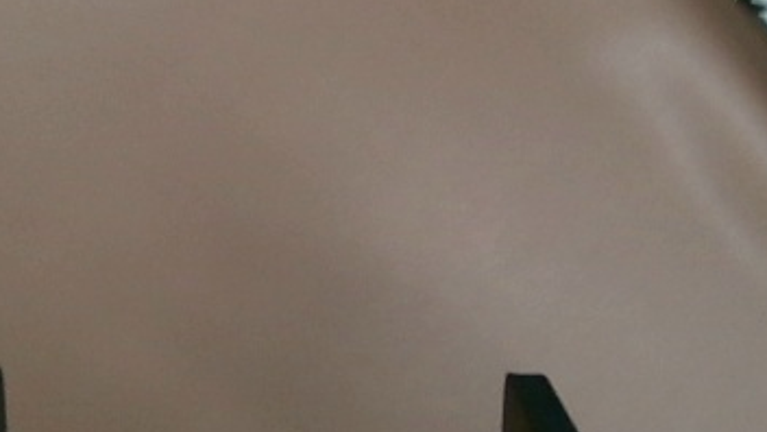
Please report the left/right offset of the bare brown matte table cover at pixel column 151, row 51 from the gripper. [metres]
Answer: 0.094 left
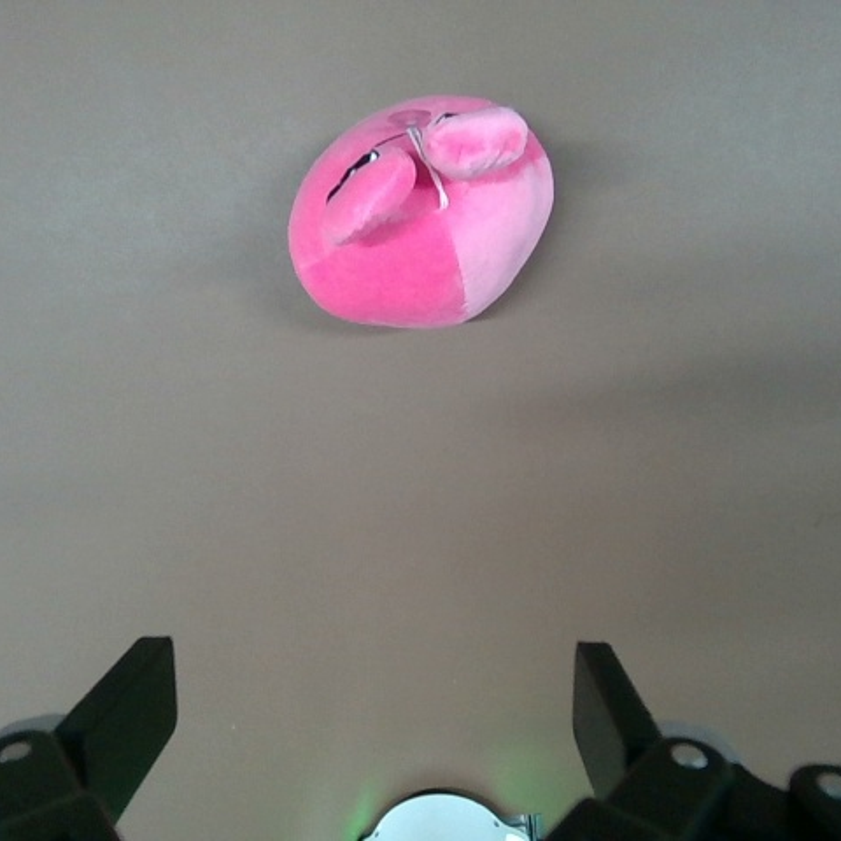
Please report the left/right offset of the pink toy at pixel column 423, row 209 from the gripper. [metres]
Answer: 0.012 right
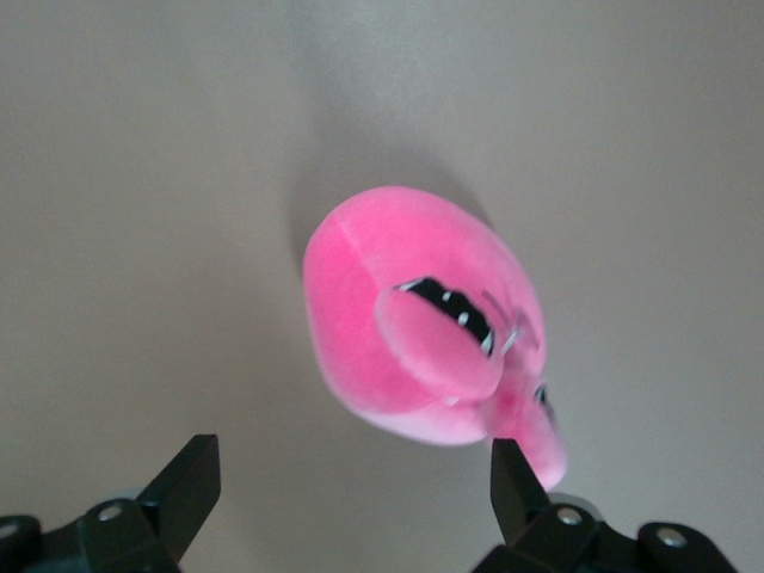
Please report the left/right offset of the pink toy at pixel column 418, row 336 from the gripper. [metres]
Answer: 0.023 right
